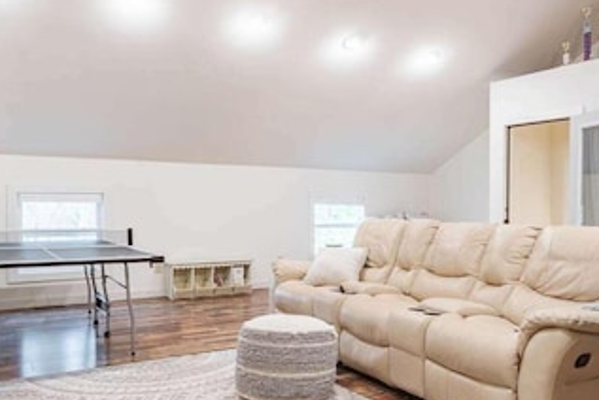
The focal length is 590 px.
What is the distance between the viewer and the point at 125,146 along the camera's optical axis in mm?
6571

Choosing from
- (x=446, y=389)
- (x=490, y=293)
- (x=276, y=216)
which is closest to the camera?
(x=446, y=389)

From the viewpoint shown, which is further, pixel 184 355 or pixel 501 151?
pixel 501 151

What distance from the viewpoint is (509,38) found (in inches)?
253

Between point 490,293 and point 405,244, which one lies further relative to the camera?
point 405,244

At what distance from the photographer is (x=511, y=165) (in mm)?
6421

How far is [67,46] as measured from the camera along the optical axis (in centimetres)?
526

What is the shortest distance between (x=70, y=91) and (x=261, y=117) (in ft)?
6.45

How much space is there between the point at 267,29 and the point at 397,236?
2.40 metres

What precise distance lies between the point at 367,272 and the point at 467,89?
3.72m

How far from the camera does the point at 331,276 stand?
4.35m

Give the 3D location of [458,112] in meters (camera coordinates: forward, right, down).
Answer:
(7.66, 2.11, -1.15)

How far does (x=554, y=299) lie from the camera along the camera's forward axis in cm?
310

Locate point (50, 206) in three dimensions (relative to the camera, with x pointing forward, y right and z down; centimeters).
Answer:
(648, -260, 8)

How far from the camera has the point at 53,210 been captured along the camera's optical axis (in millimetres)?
6499

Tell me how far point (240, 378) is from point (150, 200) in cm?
398

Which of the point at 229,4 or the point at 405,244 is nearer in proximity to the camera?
the point at 405,244

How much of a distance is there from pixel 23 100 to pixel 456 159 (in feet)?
18.8

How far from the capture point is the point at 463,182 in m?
8.59

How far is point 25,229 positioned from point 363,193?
4.30 metres

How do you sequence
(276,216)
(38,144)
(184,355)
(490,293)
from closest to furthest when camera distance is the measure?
1. (490,293)
2. (184,355)
3. (38,144)
4. (276,216)

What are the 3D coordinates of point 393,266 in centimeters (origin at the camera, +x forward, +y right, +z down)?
(435, 72, 51)

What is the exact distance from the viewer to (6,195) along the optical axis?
20.5ft
